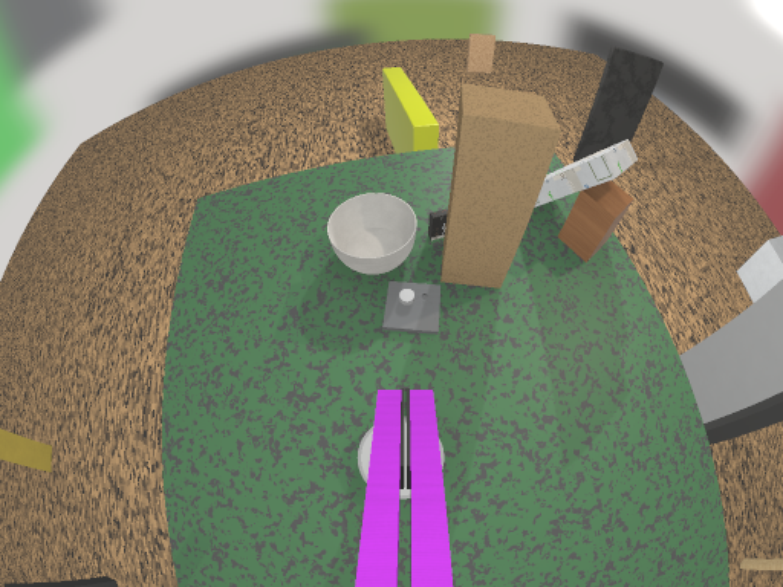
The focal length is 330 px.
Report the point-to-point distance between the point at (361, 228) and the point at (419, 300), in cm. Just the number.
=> 14.8
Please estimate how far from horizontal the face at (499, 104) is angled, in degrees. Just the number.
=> 0
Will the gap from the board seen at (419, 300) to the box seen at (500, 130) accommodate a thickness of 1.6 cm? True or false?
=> false
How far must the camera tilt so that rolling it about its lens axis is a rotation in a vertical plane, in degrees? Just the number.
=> 59
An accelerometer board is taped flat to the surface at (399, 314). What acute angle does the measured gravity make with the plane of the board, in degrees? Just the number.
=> 90
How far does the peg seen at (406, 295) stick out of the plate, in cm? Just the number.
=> 0.9
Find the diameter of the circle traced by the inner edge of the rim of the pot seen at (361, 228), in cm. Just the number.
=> 11.2
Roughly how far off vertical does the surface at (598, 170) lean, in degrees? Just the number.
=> 0
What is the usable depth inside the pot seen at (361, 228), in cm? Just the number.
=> 5.5
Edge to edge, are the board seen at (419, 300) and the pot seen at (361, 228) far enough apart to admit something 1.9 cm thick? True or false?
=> false
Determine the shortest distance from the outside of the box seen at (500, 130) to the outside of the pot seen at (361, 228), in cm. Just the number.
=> 3.8
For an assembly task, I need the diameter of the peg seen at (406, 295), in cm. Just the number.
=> 1.8
